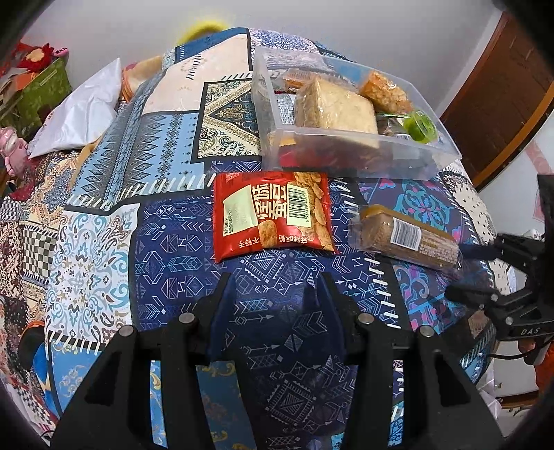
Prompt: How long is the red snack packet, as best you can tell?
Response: 4 in

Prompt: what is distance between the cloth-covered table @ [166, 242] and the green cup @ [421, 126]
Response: 12 in

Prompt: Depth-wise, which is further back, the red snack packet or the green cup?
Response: The green cup

